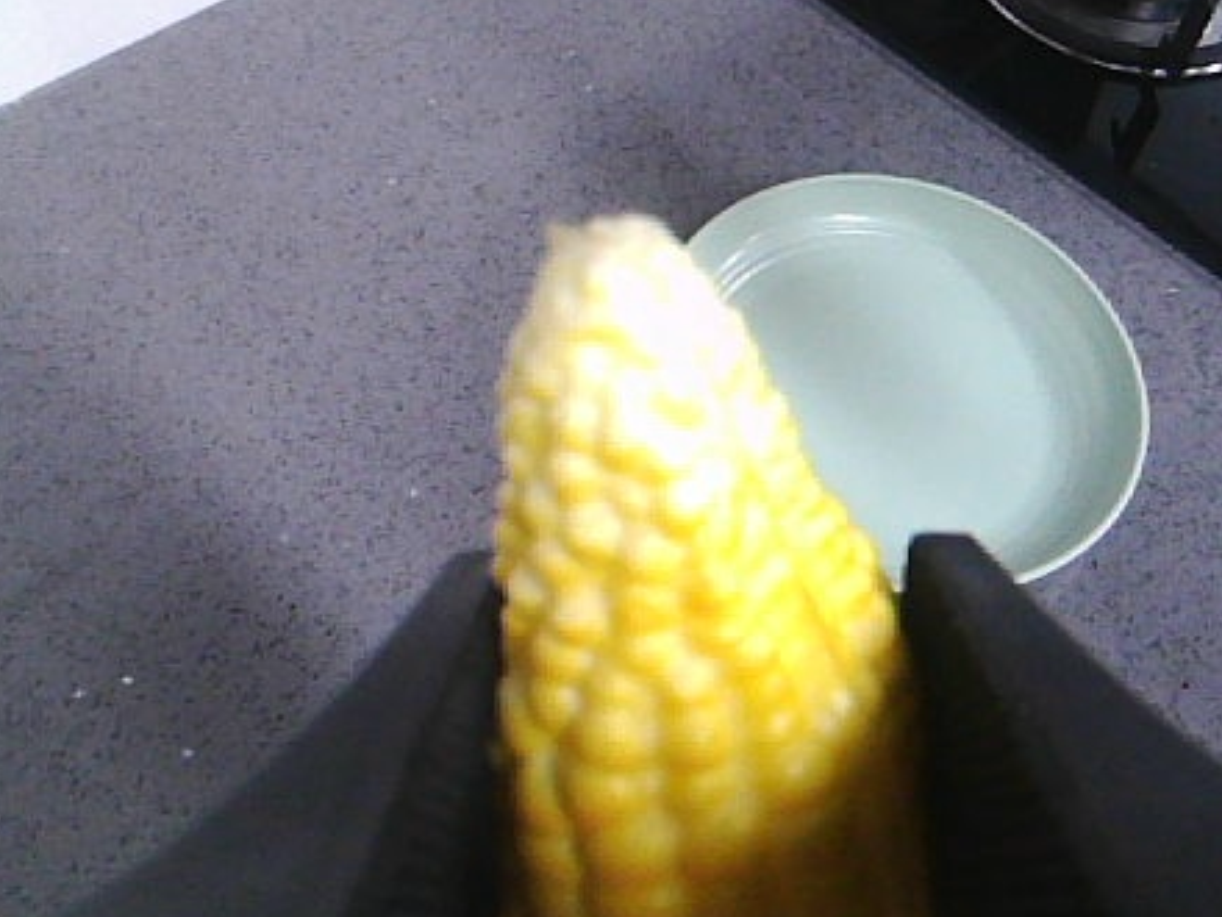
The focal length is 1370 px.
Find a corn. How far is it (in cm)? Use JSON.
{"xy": [709, 707], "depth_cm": 9.6}
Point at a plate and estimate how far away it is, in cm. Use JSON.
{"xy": [953, 368], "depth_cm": 56.9}
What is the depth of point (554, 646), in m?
0.097
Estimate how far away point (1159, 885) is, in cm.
6.8
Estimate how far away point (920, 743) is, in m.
0.108
